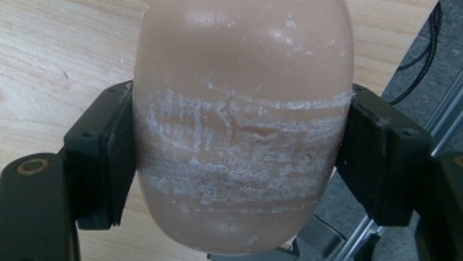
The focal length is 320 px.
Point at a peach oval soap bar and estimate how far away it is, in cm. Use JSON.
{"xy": [243, 67], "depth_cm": 6.8}
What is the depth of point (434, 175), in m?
0.066
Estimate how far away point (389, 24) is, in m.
0.120
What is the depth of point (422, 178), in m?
0.068
